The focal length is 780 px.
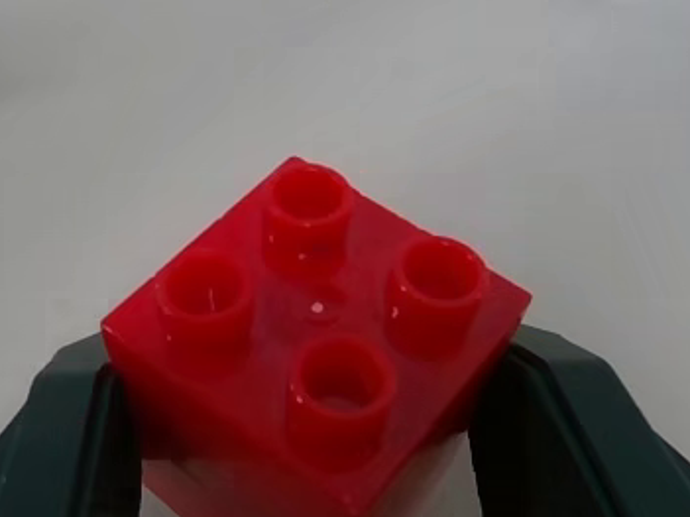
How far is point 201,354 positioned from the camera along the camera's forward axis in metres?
0.08

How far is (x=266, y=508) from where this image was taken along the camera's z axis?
3.13 inches

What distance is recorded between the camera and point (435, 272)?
0.09m

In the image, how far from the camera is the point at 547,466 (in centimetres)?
7.7

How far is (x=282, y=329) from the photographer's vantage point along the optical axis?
81 mm

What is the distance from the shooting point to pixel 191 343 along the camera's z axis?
7.6 centimetres

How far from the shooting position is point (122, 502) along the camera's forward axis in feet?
0.26

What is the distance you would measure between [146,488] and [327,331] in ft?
0.13

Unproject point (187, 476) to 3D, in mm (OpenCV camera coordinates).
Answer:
(-18, 25, 88)

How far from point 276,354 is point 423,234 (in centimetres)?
2.1

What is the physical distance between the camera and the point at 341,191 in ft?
0.29

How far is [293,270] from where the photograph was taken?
3.37 inches

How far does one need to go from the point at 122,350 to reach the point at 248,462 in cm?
1.7

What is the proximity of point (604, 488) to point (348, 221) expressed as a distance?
37 mm

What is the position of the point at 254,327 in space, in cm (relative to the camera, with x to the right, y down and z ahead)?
(-0.9, 0.7, 8.0)

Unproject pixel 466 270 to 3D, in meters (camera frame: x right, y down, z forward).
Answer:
(0.012, 0.001, 0.084)

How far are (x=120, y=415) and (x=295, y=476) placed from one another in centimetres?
2.2
